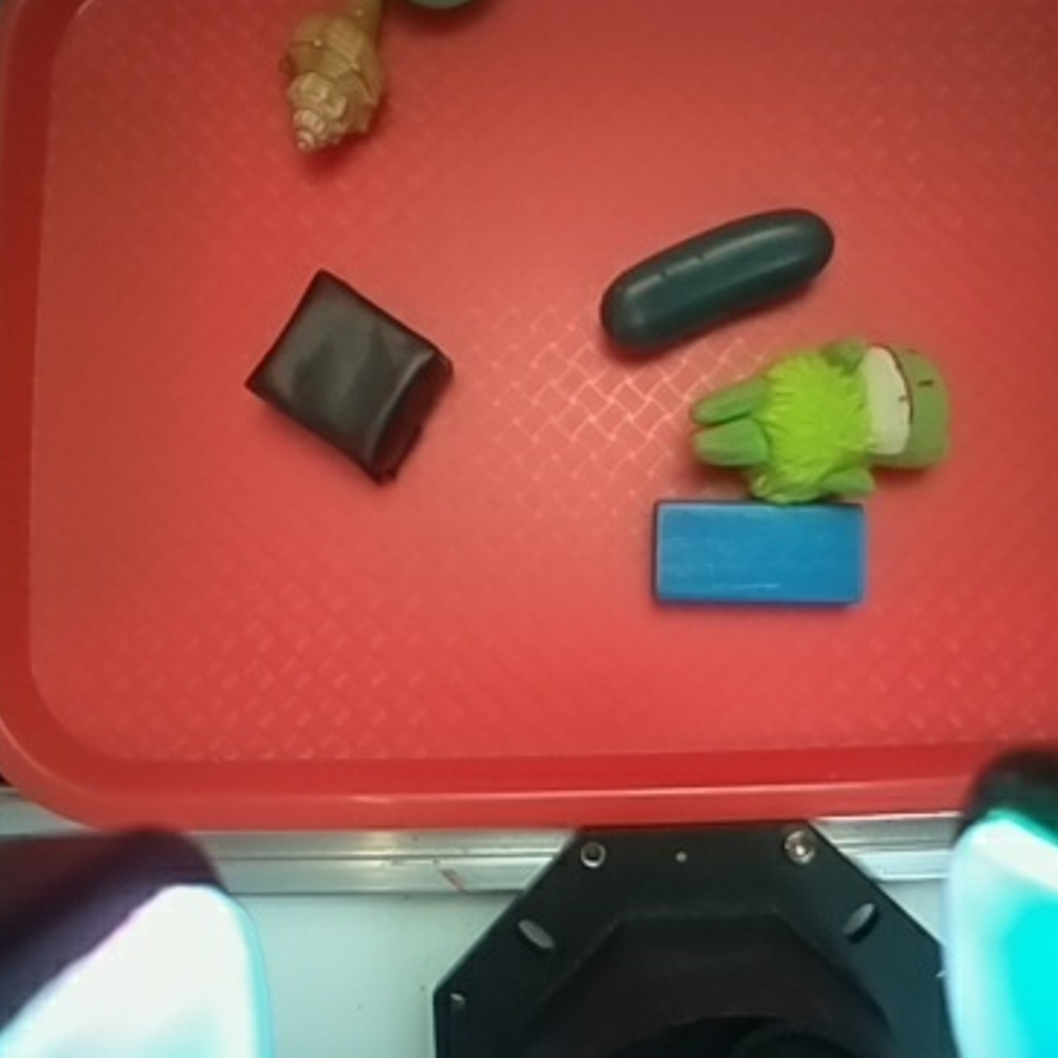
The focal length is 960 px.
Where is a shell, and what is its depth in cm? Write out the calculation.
Pixel: (332, 62)
Edge pixels: (286, 59), (379, 59)
Apparent size = 379 - 286 = 93 px
Physical size ≈ 2.8 cm
Depth = focal length * physical size / apparent size = 960 * 2.8 / 93 = 28.9 cm
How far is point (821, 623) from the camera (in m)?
0.288
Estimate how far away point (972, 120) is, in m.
0.304
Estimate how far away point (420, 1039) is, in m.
0.280
